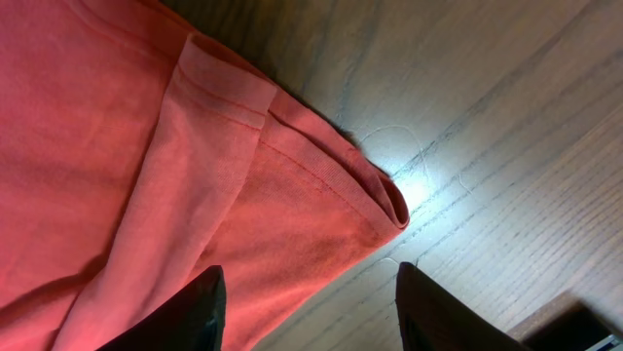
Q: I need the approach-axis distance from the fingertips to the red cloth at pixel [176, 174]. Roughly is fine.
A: 6 centimeters
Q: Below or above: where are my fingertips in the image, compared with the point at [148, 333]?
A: above
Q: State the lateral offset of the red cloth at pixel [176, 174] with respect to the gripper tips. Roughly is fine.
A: left by 6 centimeters
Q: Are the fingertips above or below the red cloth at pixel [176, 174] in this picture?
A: below
